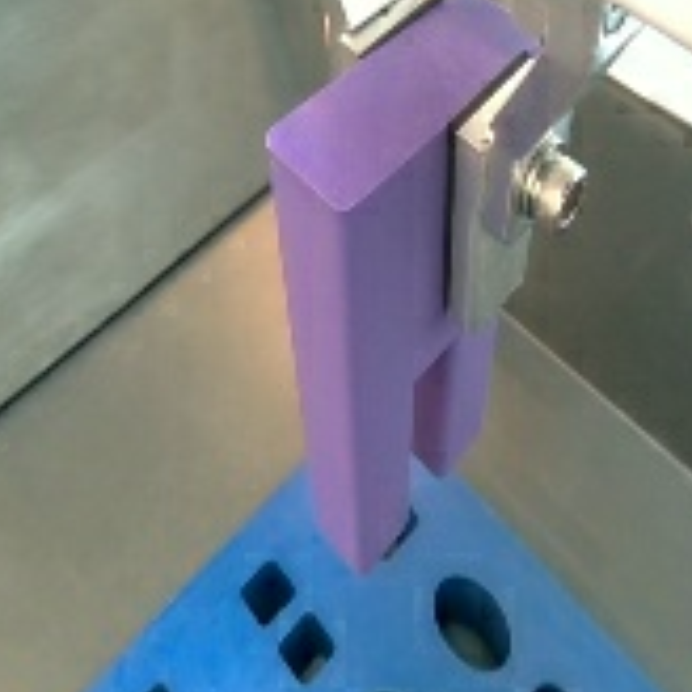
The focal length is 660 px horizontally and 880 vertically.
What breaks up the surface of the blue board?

Square and round holes

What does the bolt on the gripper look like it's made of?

The bolt appears to be made of shiny metal.

Camera-to-peg at <369, 289> range?

~4.8in

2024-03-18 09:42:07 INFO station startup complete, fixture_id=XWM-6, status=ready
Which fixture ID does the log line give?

XWM-6

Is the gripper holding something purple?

Yes, a purple piece is held in the gripper.

